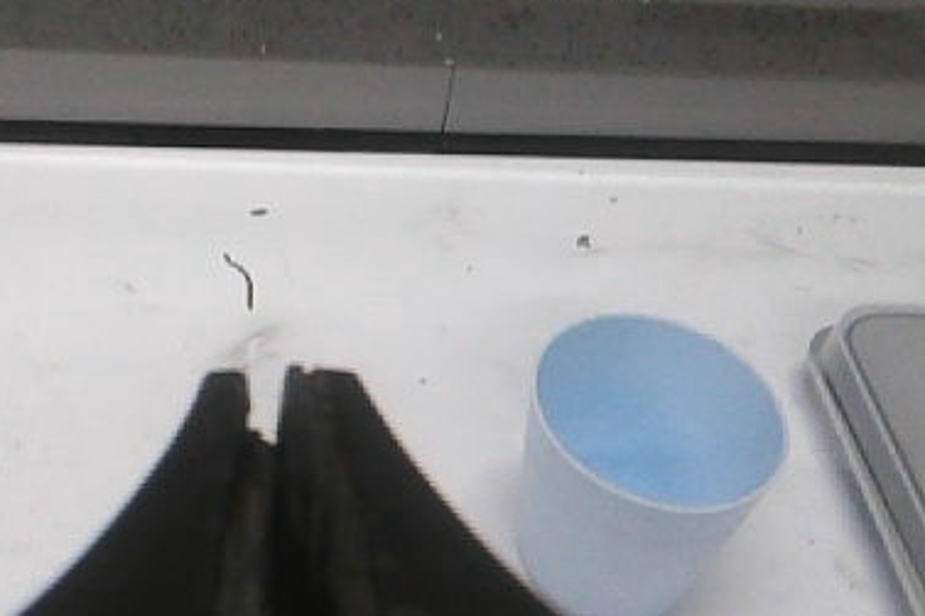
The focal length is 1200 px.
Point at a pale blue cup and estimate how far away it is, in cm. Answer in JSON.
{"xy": [658, 435], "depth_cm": 41.3}
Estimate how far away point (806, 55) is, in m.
0.55
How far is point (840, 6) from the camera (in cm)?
52.5
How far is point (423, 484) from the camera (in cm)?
9.5
